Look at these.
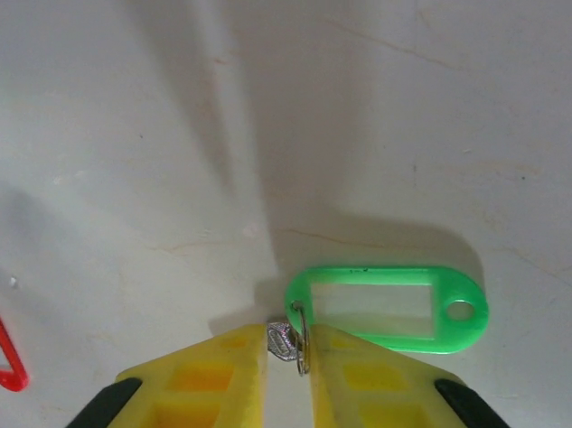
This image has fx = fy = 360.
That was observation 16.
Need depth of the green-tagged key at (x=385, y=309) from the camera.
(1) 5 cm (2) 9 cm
(2)

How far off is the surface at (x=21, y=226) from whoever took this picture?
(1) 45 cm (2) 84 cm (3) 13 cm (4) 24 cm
(3)

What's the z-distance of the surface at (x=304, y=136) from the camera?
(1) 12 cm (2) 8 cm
(2)

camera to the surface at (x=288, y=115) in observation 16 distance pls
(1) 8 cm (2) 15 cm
(1)

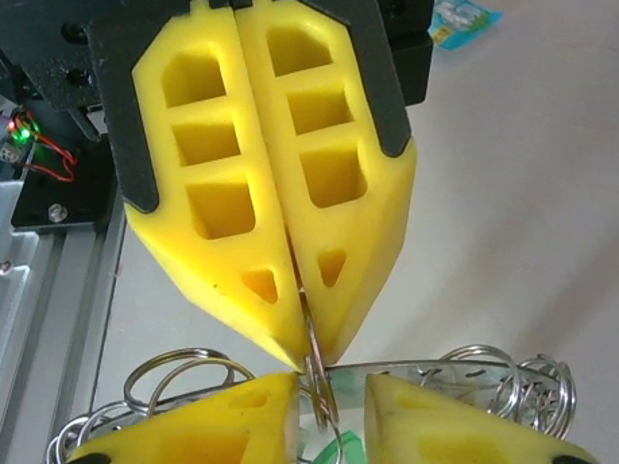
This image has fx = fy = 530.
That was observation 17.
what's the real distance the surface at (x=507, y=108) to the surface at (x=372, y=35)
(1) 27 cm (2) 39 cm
(2)

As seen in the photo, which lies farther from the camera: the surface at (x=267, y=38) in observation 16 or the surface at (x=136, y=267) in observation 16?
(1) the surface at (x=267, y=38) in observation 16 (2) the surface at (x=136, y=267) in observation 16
(2)

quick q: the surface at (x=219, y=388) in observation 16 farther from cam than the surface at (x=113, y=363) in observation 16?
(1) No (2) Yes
(1)

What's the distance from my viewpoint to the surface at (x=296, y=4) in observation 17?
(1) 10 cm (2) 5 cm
(1)

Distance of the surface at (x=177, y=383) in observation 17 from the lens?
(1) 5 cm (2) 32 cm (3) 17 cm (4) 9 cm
(2)

